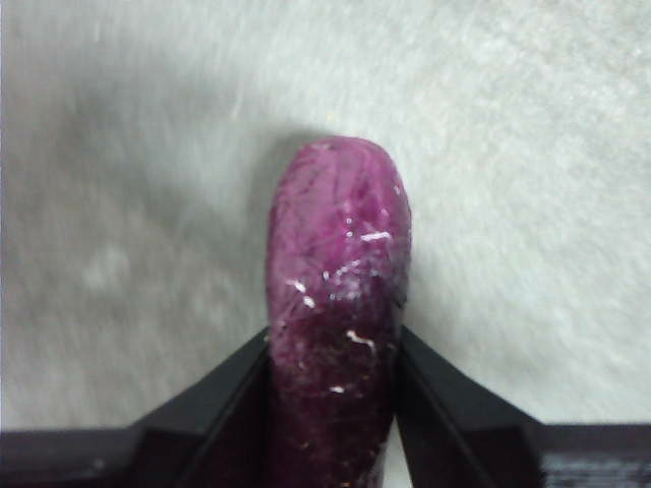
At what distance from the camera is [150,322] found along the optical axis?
15.4 cm

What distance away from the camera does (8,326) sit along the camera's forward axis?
0.513 feet

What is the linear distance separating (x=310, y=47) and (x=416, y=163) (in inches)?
2.14

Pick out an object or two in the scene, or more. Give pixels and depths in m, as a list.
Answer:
- eggplant (338, 305): 0.097 m

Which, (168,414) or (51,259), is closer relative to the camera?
(168,414)

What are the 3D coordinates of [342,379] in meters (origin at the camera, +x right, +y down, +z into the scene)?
(0.002, 0.029, 0.099)

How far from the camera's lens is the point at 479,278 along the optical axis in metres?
0.149

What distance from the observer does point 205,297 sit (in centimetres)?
15.3

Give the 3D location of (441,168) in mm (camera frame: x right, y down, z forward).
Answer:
(36, -25, 153)

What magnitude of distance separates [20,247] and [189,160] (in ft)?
0.214

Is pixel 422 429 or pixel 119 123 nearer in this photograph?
pixel 422 429

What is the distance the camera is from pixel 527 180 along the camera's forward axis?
0.151 metres

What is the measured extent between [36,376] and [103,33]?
0.121m

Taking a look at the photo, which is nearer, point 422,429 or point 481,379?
point 422,429

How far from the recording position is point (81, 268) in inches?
6.17

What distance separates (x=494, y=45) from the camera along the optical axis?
6.12 inches

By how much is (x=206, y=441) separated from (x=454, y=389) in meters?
0.047

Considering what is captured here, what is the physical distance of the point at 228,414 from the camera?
0.087 metres
